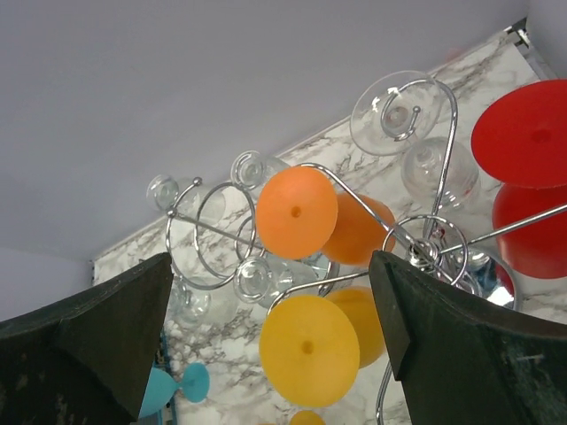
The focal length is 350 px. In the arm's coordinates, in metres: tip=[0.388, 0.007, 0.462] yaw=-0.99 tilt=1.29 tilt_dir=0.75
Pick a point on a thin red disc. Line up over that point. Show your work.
Thin red disc: pixel (518, 142)
Spot straight below the gripper: (440, 323)
Error right in the image ≈ 0.110 m
Error up in the image ≈ 0.081 m
Image right, in the arm's axes = (cos(yaw), sin(yaw)) = (cos(-0.99), sin(-0.99)) = (0.549, -0.836)
Image up, in the arm's axes = (-sin(yaw), cos(yaw)) = (0.836, 0.549)
Move = error right × image right + error up × image up = 0.110 × (0.549, -0.836) + 0.081 × (0.836, 0.549) = (0.128, -0.047) m
Goal = tip + move = (0.388, 0.007) + (0.128, -0.047) = (0.516, -0.040) m
Distance to move = √(0.128² + (-0.047)²) = 0.136 m
Already lined up (within 0.02 m)? 0.136 ≥ 0.02, so no
